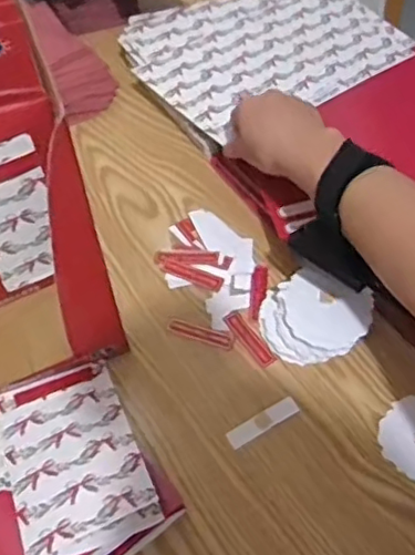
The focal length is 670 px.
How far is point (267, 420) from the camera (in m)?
0.514
